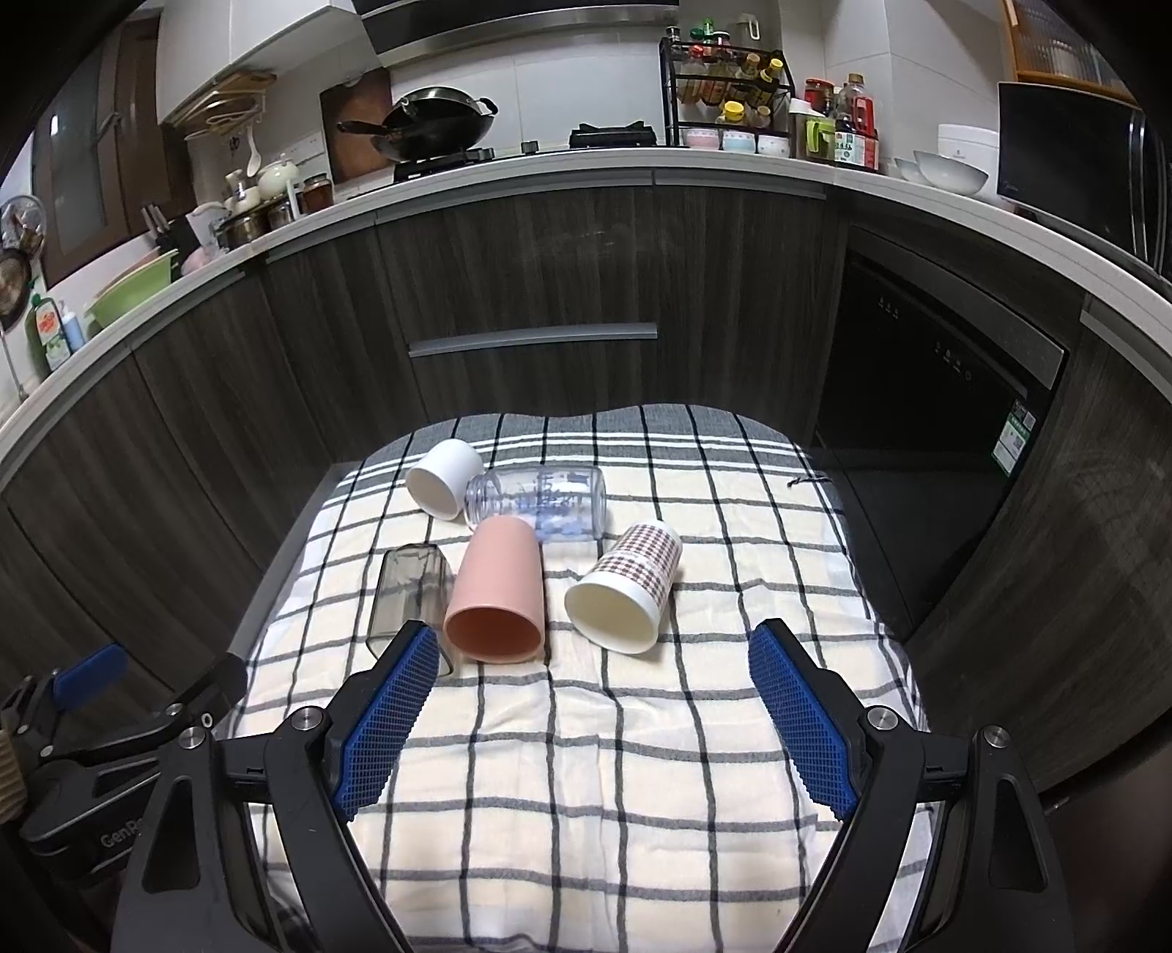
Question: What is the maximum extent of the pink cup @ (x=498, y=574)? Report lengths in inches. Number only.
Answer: 4.7

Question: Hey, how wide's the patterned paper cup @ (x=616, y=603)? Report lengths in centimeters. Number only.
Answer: 6.0

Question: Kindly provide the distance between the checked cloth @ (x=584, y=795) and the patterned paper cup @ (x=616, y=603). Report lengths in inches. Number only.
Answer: 5.4

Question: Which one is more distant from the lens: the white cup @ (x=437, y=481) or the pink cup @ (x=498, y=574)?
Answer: white cup

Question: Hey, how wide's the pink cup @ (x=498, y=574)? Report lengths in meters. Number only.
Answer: 0.068

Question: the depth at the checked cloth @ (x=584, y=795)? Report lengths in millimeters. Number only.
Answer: 255

